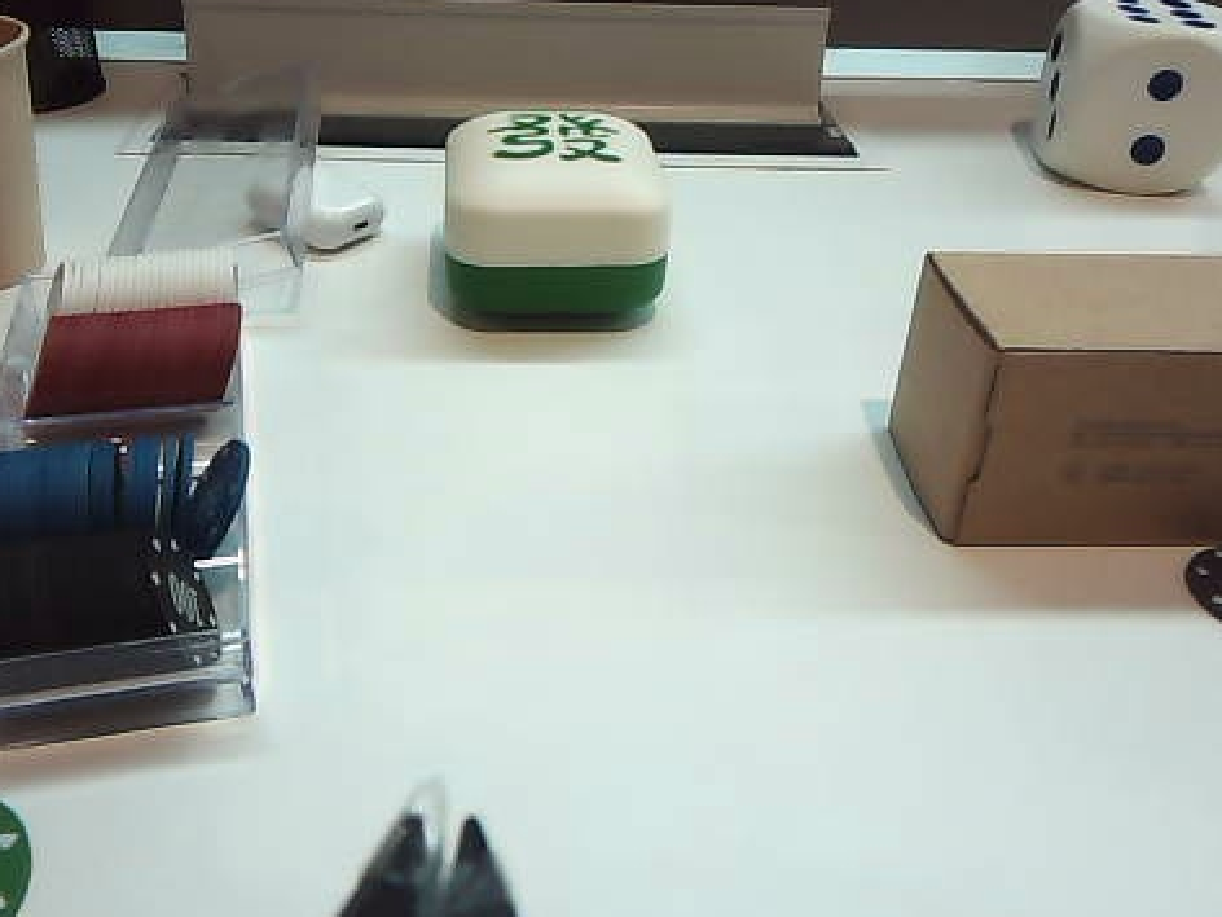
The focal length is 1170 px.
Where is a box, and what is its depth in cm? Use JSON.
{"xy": [1088, 397], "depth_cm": 32.9}
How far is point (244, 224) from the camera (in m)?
0.518
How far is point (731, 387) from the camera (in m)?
0.426
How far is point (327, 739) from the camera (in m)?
0.285
